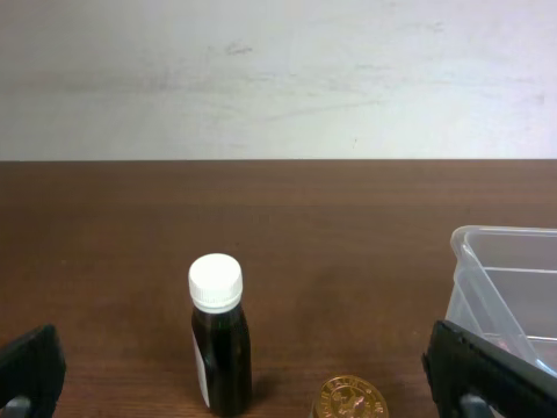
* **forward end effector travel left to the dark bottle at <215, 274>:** 100 millimetres
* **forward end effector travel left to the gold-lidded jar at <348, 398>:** 68 millimetres
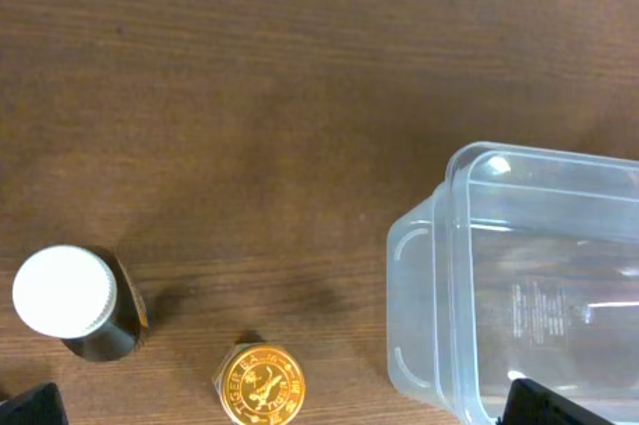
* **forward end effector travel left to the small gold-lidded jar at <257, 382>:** 90 millimetres
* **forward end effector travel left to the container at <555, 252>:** 215 millimetres
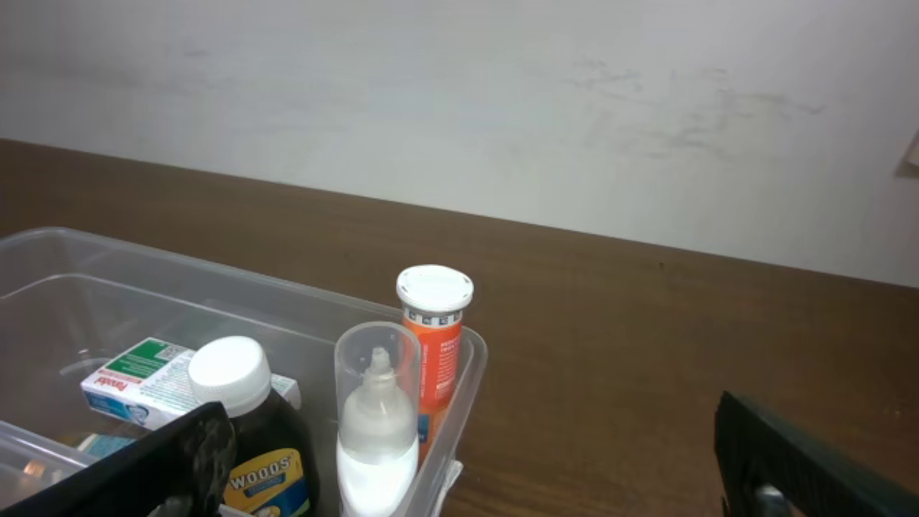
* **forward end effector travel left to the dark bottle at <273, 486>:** 77 millimetres
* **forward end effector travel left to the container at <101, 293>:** 221 millimetres
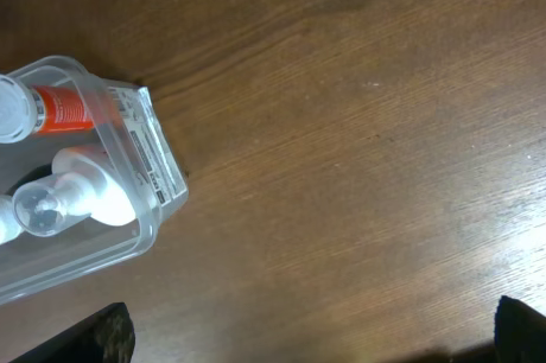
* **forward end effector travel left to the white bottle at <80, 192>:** 125 millimetres
